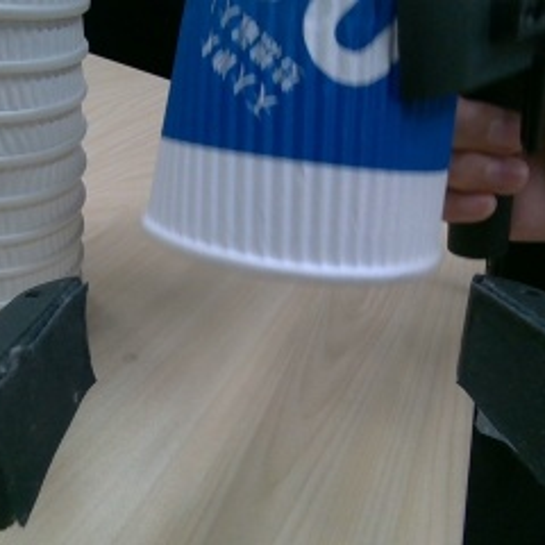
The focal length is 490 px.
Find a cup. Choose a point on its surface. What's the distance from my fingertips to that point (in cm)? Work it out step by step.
Where the fingertips would meet: pixel (272, 300), depth ≈ 11.2 cm
Cup: pixel (314, 137), depth ≈ 9.2 cm
Ahead = object depth − fingertip depth = 9.2 − 11.2 = -2.0 cm
Right of the fingertips ≈ 0.6 cm
Down from the fingertips ≈ -3.2 cm
Distance = √(ahead² + right² + down²) = √((-2.0)² + 0.6² + (-3.2)²) = 3.8 cm
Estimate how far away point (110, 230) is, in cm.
30.1
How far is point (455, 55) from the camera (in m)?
0.086
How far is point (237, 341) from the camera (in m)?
0.244
